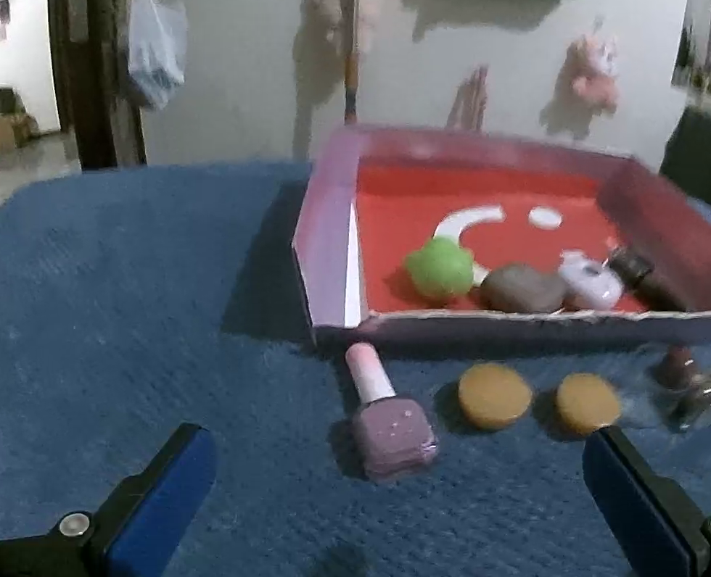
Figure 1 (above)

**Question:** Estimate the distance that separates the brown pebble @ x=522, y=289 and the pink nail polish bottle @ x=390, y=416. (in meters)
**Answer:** Estimated: 0.132m.

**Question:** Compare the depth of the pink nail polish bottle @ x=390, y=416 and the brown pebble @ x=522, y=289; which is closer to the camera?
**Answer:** The pink nail polish bottle is closer to the camera.

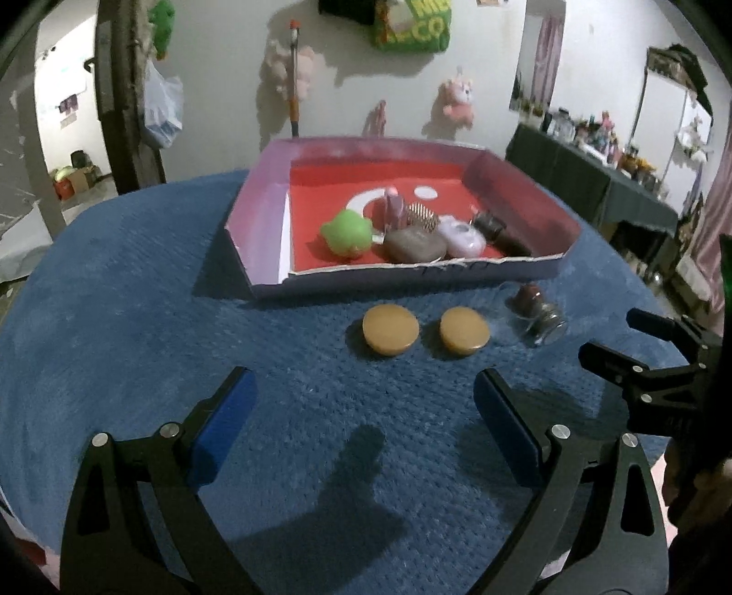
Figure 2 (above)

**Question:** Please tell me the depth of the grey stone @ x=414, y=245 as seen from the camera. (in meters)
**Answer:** 0.242m, roughly.

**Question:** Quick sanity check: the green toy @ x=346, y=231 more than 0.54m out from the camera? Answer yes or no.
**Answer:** No

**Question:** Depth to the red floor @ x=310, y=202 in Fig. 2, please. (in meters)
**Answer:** Roughly 0.324m.

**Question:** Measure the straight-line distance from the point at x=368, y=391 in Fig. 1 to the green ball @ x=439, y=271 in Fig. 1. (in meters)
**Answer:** About 0.097m.

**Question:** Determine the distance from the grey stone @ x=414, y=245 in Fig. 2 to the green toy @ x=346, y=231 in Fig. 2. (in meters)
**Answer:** I'd say 0.061m.

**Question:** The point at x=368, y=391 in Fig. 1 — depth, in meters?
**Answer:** Roughly 0.214m.

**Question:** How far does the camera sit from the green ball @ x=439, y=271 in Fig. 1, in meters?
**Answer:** Around 0.274m.

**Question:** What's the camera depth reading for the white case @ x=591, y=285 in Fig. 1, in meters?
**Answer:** Looks like 0.275m.

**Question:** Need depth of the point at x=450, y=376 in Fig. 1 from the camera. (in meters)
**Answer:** Close to 0.241m.

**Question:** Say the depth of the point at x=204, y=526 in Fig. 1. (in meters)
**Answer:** Around 0.166m.

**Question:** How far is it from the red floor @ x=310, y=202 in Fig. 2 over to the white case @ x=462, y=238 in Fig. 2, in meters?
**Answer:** I'd say 0.182m.

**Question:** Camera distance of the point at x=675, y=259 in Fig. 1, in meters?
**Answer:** It's about 0.324m away.

